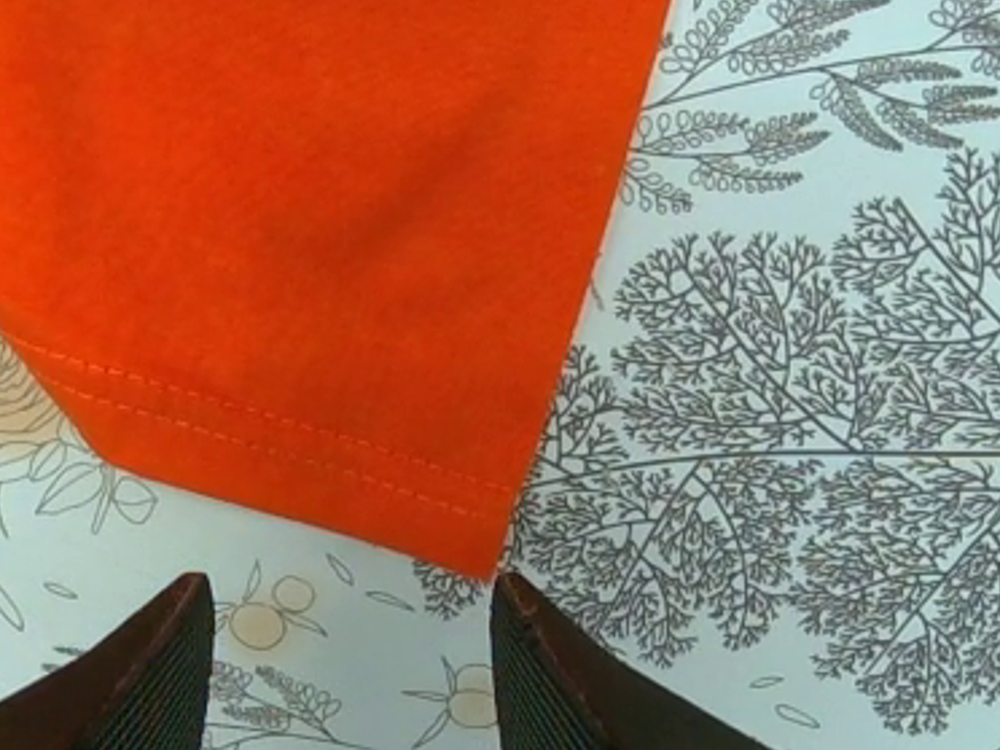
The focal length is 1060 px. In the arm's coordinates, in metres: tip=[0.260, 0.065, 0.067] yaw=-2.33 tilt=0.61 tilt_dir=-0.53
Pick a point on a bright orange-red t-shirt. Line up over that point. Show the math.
Bright orange-red t-shirt: pixel (245, 98)
Going straight down, the gripper lands at: (394, 490)
Gap right in the image ~ -0.024 m
Gap up in the image ~ 0.069 m
Image right, in the arm's axes = (cos(yaw), sin(yaw)) = (cos(-2.33), sin(-2.33)) = (-0.688, -0.725)
Image up, in the arm's axes = (-sin(yaw), cos(yaw)) = (0.725, -0.688)
Move = gap right * image right + gap up * image up = -0.024 * (-0.688, -0.725) + 0.069 * (0.725, -0.688) = (0.067, -0.030) m
Goal = tip + move = (0.260, 0.065) + (0.067, -0.030) = (0.327, 0.035) m
Length of the move = sqrt(0.067**2 + (-0.030)**2) = 0.073 m
Lined up to begin with (within 0.02 m)? 0.073 >= 0.02, so no
